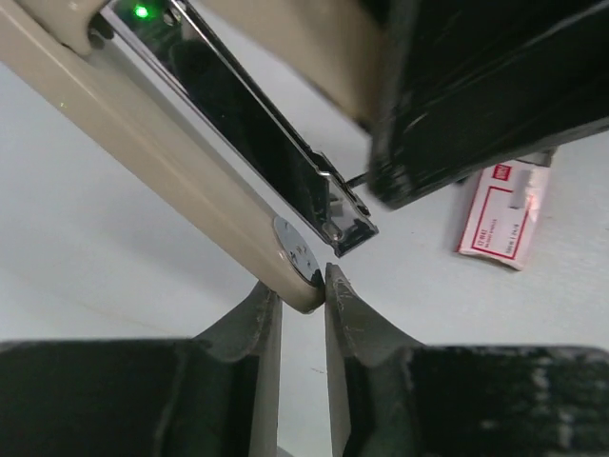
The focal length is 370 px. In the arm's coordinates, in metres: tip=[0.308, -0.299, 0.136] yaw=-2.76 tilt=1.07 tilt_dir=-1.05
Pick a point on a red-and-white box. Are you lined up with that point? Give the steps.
Red-and-white box: at (510, 192)
Spot straight below the gripper: (303, 275)
Offset right in the picture: about 0.107 m
Offset up in the picture: about 0.055 m
Picture right, in the arm's axes = (cos(yaw), sin(yaw)) = (cos(-2.76), sin(-2.76)) = (-0.928, -0.372)
Picture up, in the arm's axes = (-sin(yaw), cos(yaw)) = (0.372, -0.928)
Move = offset right * picture right + offset up * picture up = 0.107 * (-0.928, -0.372) + 0.055 * (0.372, -0.928) = (-0.079, -0.091) m
Goal = tip + move = (0.308, -0.299) + (-0.079, -0.091) = (0.229, -0.390) m
Distance to move = sqrt((-0.079)^2 + (-0.091)^2) = 0.121 m
Lined up (within 0.02 m)? 0.121 >= 0.02, so no
